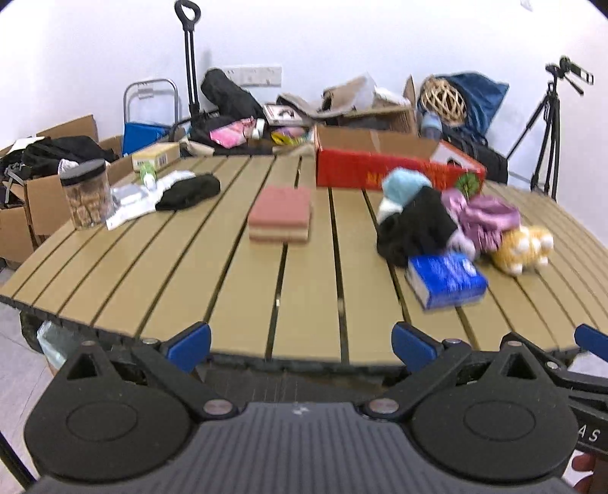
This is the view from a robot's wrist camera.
(1) Suppose the picture is shown in a mirror. Does the crinkled white plastic wrapper @ 131,203 then appear on the left?
Solution: no
(2) If the black lid @ 83,171 were moved halfway toward the pink-and-tan layered sponge block @ 280,215, would it then be right of the pink-and-tan layered sponge block @ 280,215 in the camera's view?
Solution: no
(3) In Hebrew reading order, which of the pink-and-tan layered sponge block @ 280,215 or the black lid @ 83,171 would be read first?
Solution: the pink-and-tan layered sponge block
